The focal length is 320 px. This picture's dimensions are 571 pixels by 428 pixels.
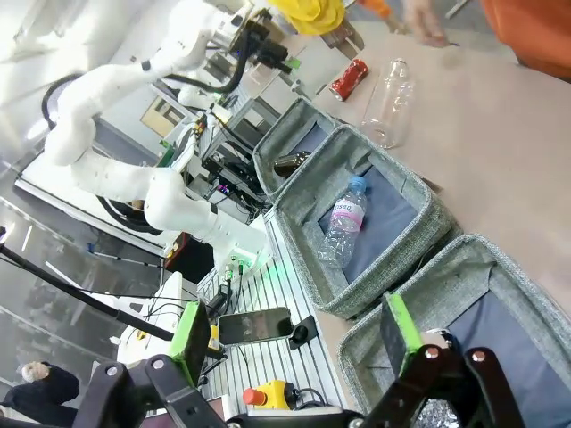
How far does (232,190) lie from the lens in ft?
8.360

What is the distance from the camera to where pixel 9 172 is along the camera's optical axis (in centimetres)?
269.1

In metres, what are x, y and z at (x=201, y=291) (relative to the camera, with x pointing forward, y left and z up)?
(1.130, 0.308, -0.257)

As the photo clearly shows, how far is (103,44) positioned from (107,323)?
356.4 centimetres

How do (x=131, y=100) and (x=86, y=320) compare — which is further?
(x=131, y=100)

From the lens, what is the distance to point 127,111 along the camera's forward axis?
468.2cm

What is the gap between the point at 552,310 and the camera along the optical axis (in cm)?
20.7

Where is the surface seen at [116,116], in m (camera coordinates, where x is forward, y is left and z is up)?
(4.686, 2.817, 1.728)

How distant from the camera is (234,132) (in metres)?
2.244

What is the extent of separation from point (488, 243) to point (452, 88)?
405mm

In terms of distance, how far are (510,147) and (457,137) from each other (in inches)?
4.24

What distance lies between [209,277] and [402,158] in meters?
0.816

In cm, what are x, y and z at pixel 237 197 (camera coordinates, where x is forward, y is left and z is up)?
(261.6, 39.3, 18.6)

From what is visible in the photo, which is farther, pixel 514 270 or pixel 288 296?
pixel 288 296

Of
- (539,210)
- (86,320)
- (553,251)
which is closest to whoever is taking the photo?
(553,251)

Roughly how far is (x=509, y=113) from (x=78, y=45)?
4.099 metres

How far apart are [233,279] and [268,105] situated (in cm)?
176.1

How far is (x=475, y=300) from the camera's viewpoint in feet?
1.102

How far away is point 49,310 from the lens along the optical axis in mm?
2427

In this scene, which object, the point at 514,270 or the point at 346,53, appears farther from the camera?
the point at 346,53

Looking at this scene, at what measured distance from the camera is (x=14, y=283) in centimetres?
224.6

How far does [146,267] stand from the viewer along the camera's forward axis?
3885 mm

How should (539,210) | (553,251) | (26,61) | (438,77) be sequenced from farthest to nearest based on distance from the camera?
(26,61)
(438,77)
(539,210)
(553,251)
